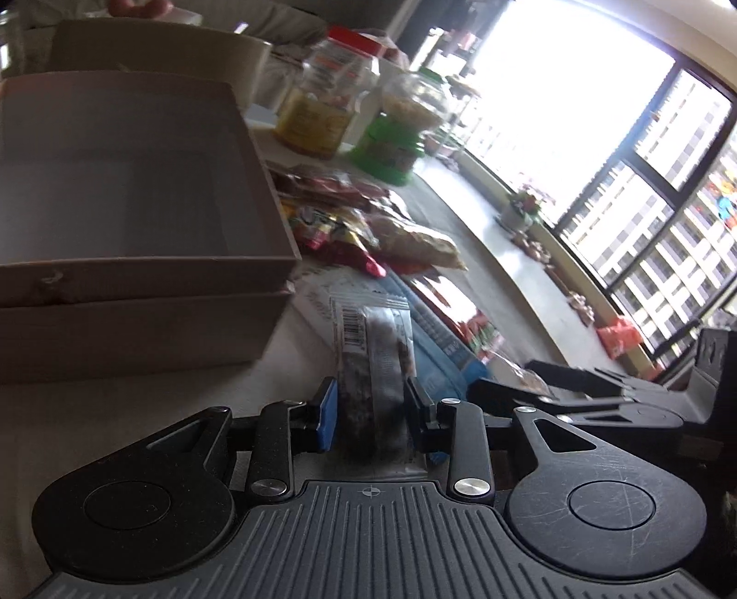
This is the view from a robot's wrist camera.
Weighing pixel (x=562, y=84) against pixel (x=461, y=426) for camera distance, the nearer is pixel (x=461, y=426).
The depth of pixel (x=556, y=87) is 2.23 metres.
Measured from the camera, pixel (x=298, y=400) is 0.16 metres away.
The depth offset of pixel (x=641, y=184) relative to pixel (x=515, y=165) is -0.80 metres.
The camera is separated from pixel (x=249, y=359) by 0.15 metres.
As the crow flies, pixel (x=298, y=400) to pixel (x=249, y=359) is 0.03 metres.
